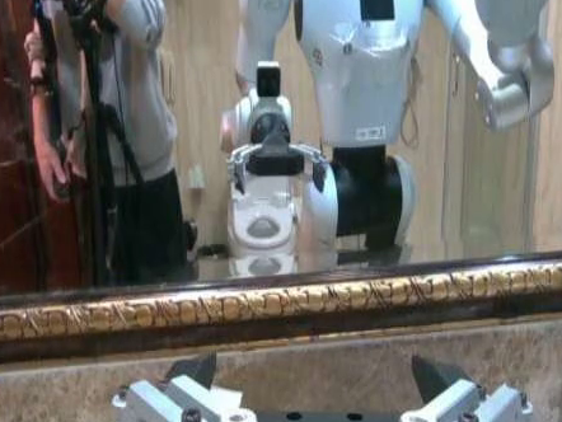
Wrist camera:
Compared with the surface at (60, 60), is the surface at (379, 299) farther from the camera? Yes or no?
No.
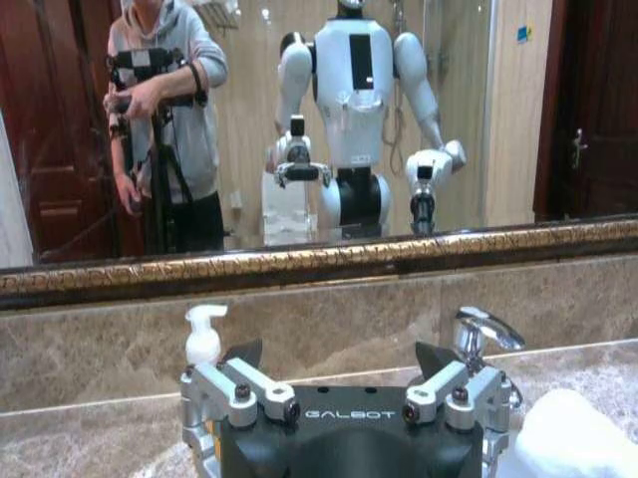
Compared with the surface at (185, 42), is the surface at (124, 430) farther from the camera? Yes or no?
No.
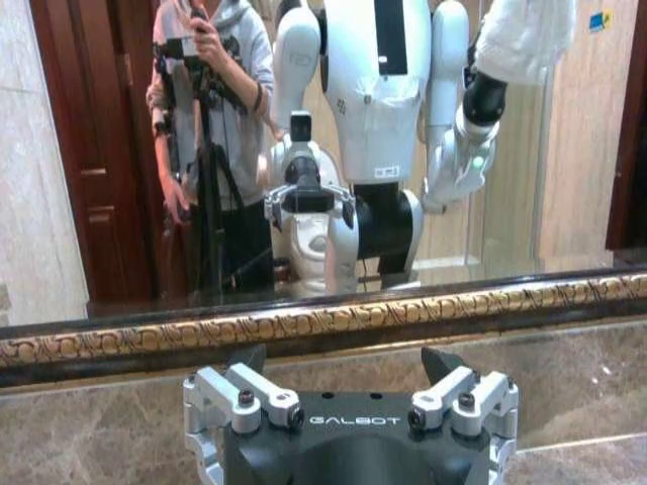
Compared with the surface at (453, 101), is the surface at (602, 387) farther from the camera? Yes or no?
No.
